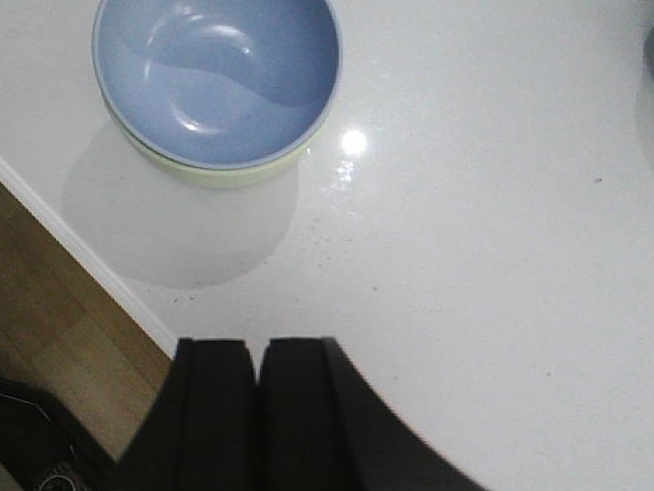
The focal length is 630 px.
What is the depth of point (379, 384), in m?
0.346
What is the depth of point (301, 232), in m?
0.378
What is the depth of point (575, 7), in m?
0.463
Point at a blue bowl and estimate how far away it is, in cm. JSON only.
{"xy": [217, 47], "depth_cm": 38.9}
